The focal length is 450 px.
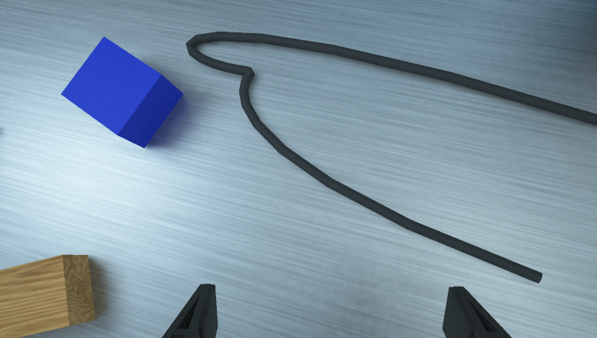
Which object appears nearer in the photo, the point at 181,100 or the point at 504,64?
the point at 504,64

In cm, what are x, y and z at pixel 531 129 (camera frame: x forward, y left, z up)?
(20.3, -10.5, 1.8)

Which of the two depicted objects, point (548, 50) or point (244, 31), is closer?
point (548, 50)

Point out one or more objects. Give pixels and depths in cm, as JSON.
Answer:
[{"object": "block", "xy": [122, 93], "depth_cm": 21.1}]

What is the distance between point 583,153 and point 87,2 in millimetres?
265

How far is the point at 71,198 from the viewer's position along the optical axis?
23.3cm

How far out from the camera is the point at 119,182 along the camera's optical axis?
0.23m

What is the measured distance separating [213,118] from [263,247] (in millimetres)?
70

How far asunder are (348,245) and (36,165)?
0.17 meters

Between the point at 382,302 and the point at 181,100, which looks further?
the point at 181,100

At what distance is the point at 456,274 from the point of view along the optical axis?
196 millimetres

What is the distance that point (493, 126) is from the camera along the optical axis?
206 mm

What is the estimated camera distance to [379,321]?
198mm

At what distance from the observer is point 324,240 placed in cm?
20.8

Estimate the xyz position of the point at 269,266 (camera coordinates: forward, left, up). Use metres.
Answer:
(0.210, 0.014, -0.045)

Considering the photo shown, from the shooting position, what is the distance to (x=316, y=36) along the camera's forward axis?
229 millimetres

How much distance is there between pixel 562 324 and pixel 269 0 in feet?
0.67

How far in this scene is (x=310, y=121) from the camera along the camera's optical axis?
22.0 centimetres
